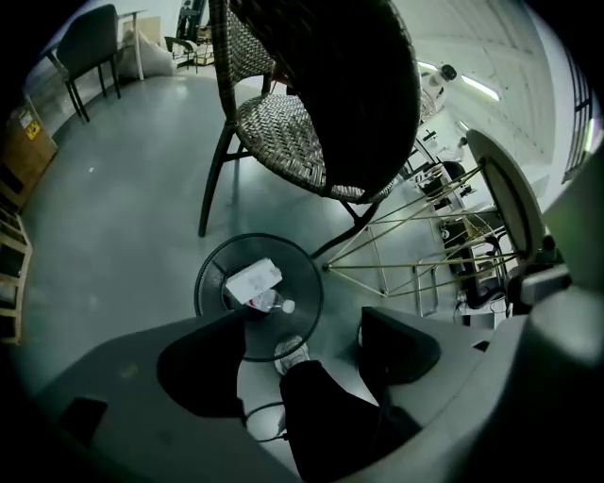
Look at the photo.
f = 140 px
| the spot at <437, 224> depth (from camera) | 1.692 meters |
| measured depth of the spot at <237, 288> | 0.302 meters |
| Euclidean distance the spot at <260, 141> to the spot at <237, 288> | 0.304 meters |
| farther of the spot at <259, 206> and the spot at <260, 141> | The spot at <259, 206> |
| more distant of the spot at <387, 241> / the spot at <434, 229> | The spot at <434, 229> |
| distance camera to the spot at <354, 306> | 0.616 meters |
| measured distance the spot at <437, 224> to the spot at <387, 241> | 1.659 meters |
